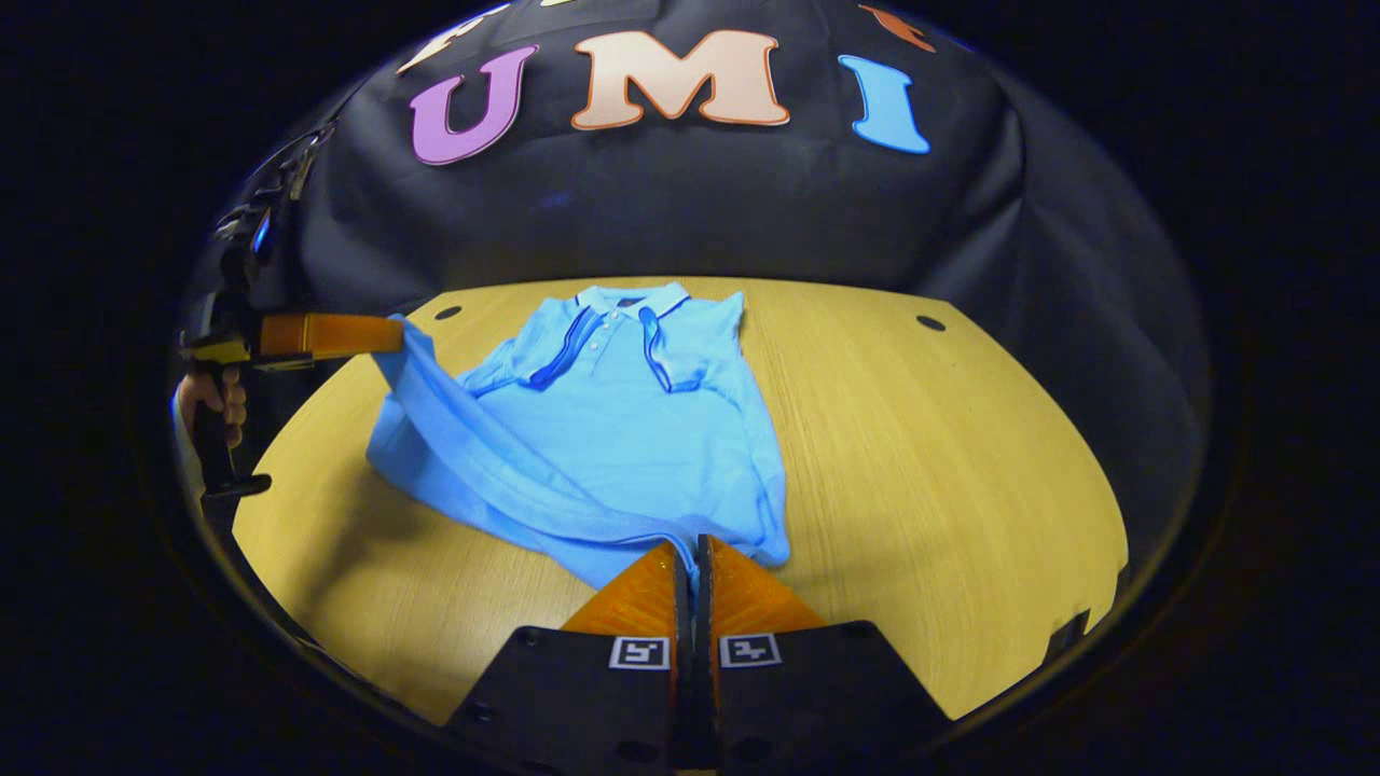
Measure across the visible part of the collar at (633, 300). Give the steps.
True span ≈ 14.9 cm
Edges: (578, 304), (688, 298)
Apparent span = √((688 - 578)² + (304 - 298)²) = 110 px
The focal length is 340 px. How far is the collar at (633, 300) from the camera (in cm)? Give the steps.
Depth = focal length × true span / apparent span = 340 × 14.9 / 110 = 46.1 cm
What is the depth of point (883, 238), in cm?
50.8
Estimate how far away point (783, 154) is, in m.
0.417
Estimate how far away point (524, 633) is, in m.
0.061
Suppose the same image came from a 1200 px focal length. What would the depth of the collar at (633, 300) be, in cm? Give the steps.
Depth = focal length × true span / apparent span = 1200 × 14.9 / 110 = 162.5 cm
